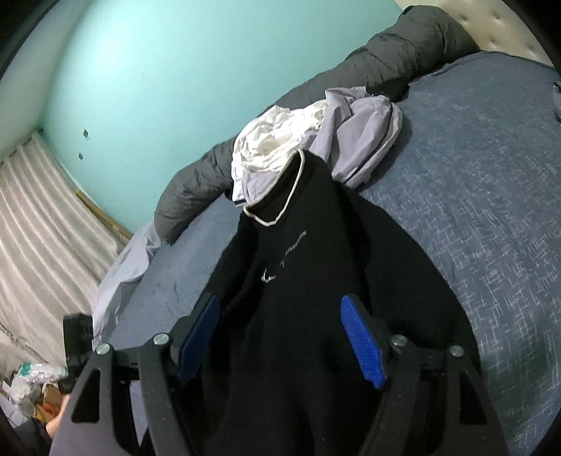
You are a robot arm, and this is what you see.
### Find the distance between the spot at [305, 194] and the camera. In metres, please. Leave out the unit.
0.309

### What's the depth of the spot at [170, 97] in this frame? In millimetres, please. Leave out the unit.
962

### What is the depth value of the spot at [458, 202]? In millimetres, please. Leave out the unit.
187

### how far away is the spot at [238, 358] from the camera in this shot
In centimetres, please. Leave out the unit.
22.3

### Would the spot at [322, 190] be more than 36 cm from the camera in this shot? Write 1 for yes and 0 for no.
0

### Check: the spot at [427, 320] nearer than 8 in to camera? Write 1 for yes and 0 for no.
1

